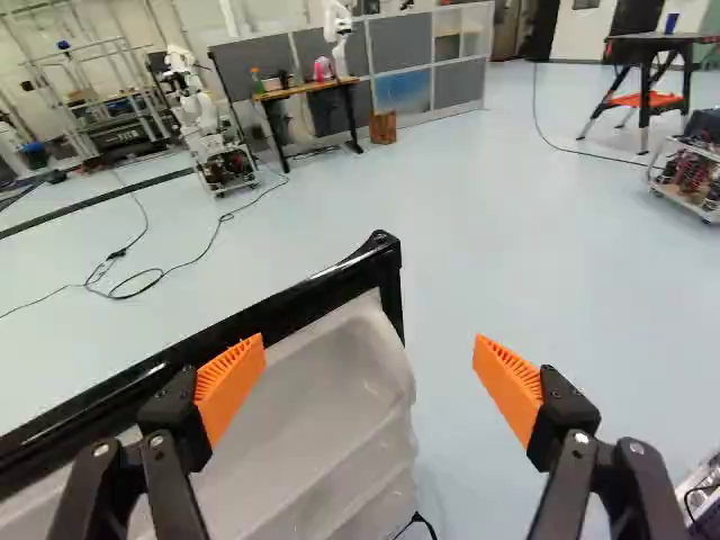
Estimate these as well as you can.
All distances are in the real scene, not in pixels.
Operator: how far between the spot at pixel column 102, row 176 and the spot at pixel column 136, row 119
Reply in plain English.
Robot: Looks like 1.03 meters.
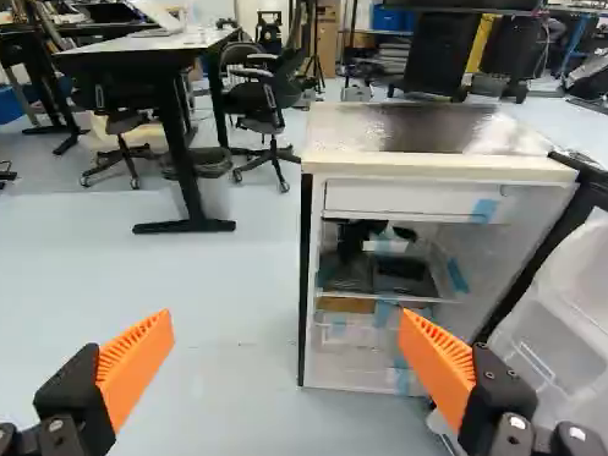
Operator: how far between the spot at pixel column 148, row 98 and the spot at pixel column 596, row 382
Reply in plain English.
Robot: Looks like 2.21 meters.
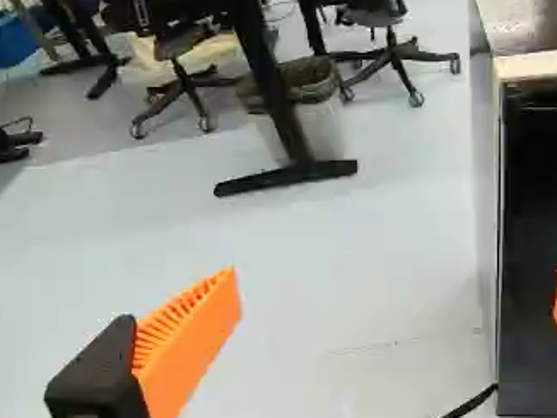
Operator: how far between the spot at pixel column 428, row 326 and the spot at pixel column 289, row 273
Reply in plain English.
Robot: Looks like 0.48 meters.
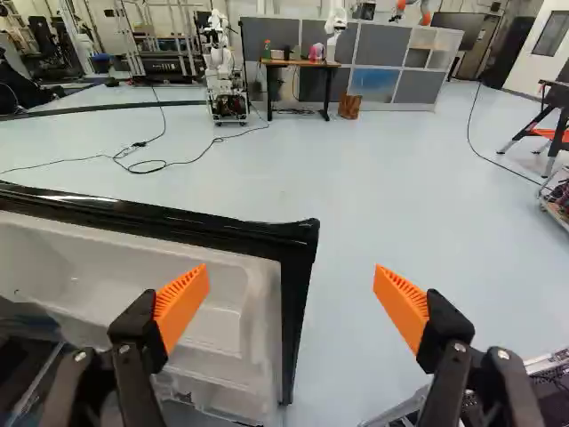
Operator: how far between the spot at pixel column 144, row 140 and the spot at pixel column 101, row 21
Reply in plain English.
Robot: Looks like 7.74 meters.
